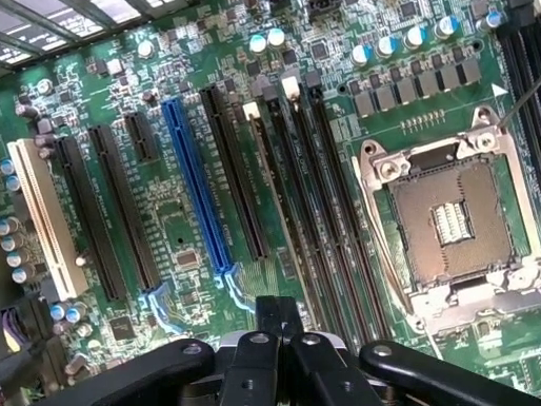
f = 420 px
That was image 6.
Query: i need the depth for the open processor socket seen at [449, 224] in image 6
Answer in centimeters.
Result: 21.3
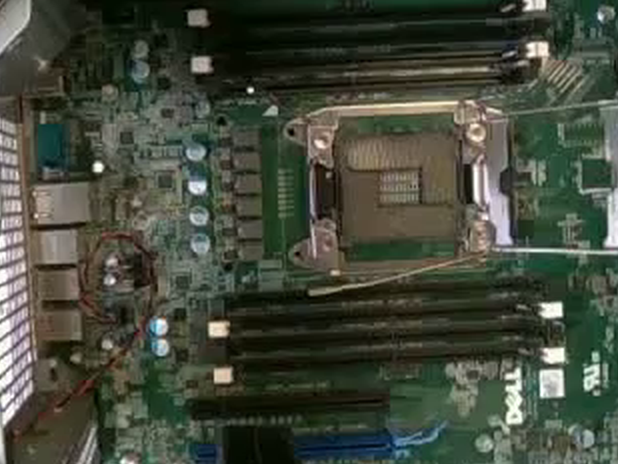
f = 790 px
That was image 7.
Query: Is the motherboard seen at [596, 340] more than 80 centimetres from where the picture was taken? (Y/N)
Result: N.
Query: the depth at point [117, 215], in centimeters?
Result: 35.1
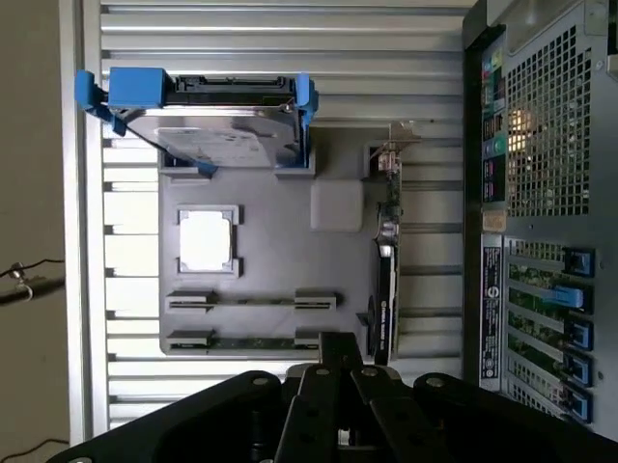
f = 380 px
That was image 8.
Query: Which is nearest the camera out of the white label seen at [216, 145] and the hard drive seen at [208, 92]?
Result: hard drive
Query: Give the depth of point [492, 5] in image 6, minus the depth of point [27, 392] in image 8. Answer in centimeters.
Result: -106.8
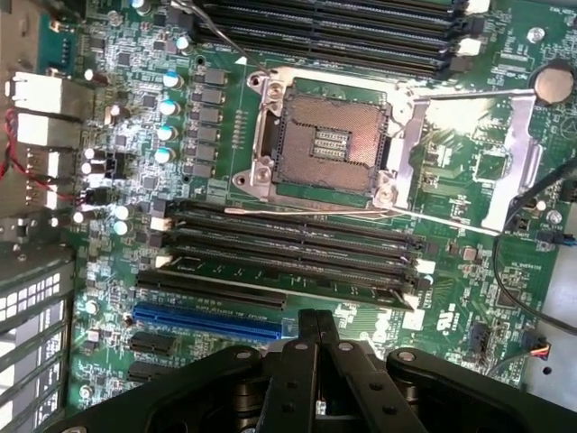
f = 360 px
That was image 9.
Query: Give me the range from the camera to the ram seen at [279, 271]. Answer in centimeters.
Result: 20.7
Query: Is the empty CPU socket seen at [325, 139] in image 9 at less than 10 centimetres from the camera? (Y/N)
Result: N.
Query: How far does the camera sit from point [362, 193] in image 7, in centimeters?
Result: 36.5
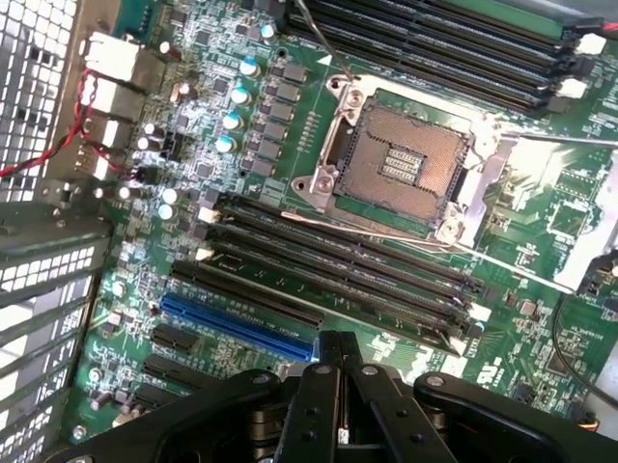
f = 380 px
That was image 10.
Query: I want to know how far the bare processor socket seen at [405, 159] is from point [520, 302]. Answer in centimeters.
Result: 10.0
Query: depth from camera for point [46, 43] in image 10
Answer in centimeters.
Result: 15.8
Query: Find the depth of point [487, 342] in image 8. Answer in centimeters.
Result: 33.8
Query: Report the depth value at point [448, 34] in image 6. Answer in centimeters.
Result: 19.6
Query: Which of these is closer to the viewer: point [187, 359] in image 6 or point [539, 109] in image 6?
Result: point [187, 359] in image 6
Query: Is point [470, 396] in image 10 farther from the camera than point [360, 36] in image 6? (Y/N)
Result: N.
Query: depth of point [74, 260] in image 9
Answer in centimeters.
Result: 21.7
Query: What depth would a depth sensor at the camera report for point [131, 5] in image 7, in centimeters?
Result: 34.6
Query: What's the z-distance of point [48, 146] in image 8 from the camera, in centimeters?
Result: 125.1
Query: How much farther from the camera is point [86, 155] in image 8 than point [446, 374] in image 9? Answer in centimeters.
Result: 25.9
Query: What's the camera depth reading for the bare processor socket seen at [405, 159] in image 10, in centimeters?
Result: 20.0
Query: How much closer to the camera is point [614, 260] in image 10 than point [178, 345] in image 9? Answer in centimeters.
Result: 3.9
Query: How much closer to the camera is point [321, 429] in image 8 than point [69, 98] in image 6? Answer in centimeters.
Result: 13.3
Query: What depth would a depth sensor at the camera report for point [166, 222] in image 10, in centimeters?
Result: 21.7
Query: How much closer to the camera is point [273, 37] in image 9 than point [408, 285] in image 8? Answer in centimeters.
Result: 16.3
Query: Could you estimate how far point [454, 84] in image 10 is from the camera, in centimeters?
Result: 19.1
